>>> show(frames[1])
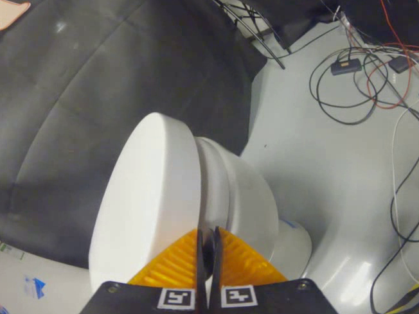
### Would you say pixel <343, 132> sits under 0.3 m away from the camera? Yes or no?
no

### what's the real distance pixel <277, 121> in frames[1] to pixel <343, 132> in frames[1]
about 0.301 m

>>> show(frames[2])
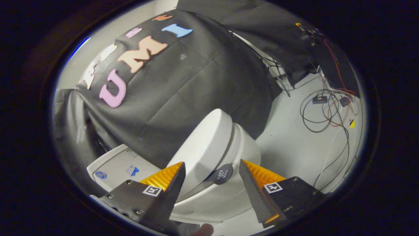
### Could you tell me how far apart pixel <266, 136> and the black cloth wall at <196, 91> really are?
about 0.618 m

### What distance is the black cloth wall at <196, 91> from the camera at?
about 0.670 m

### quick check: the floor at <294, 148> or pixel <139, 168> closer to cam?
pixel <139, 168>

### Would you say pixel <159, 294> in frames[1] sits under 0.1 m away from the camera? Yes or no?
yes

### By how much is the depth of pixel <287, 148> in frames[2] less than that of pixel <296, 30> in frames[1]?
0.364 m

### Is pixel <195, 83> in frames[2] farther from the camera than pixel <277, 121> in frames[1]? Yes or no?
no

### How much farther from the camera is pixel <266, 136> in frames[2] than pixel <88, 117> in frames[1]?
0.168 m

